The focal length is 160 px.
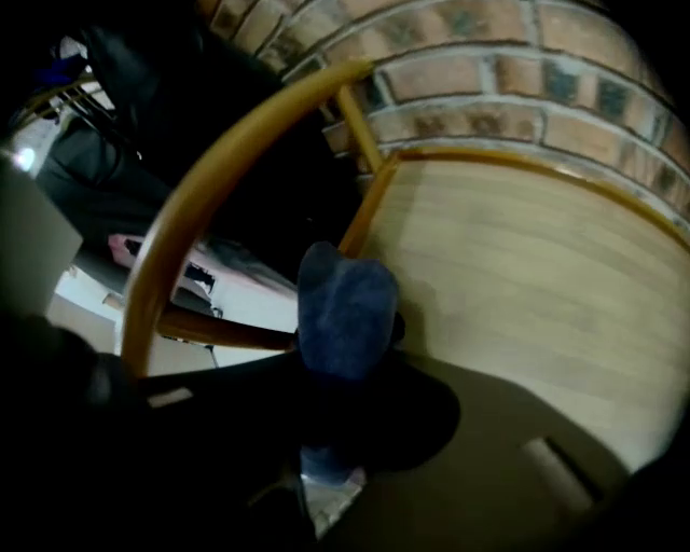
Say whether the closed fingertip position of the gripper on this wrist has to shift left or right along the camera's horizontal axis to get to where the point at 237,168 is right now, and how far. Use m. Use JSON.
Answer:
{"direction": "left", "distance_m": 0.054}

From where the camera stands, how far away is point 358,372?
3.00 inches

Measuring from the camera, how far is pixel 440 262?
0.117 m

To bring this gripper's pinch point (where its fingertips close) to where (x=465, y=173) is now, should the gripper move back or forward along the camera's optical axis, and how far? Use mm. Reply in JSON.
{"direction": "forward", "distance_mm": 26}

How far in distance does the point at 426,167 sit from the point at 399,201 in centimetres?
6.0

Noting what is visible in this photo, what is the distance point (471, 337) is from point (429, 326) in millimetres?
30

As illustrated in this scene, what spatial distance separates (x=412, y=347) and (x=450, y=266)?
0.070 meters

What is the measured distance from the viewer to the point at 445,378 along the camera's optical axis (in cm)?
10.2

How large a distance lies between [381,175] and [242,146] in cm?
15.0

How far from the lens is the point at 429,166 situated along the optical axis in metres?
0.157

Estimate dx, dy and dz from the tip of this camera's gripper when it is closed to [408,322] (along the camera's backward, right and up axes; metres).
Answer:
(-0.006, 0.053, 0.016)

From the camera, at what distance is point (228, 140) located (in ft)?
0.205

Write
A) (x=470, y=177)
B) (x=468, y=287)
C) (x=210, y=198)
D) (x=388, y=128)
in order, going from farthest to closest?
(x=388, y=128) > (x=470, y=177) > (x=468, y=287) > (x=210, y=198)

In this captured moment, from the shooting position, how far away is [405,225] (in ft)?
0.474

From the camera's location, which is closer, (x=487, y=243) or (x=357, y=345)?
(x=357, y=345)

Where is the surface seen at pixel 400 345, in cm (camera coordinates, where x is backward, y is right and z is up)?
(-12.0, 4.4, -5.8)

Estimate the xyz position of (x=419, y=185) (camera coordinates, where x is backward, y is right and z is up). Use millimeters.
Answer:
(-154, 79, 93)

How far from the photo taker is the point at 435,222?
131mm

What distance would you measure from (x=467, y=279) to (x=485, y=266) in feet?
0.059

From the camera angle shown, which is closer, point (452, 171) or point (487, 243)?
point (487, 243)

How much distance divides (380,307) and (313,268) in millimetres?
51

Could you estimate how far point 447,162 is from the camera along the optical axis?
0.483 ft

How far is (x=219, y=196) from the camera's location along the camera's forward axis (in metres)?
0.073

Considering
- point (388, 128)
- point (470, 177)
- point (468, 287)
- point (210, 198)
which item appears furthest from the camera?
point (388, 128)

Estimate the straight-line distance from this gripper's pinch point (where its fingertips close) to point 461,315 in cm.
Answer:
9.0

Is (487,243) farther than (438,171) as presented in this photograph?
No

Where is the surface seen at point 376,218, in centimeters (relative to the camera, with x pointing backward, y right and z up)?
(-16.4, 3.2, 5.7)
